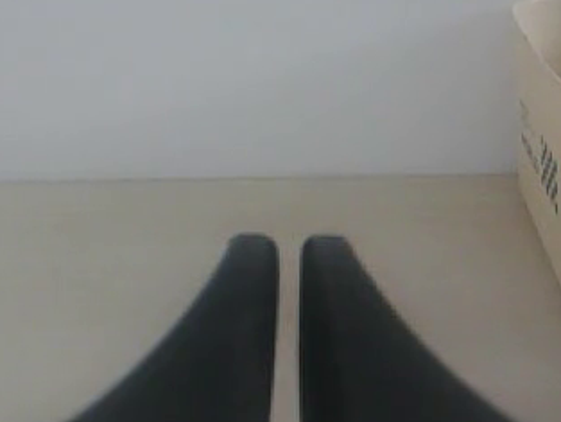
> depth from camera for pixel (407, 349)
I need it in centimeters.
The depth is 8.7 centimeters.
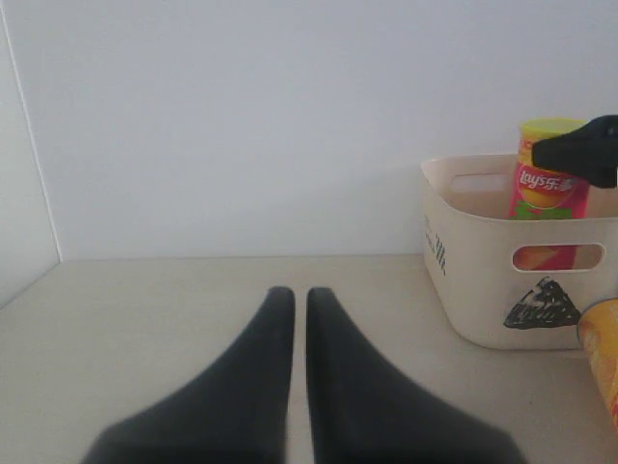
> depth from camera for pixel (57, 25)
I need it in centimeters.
The depth is 47.0 centimeters.
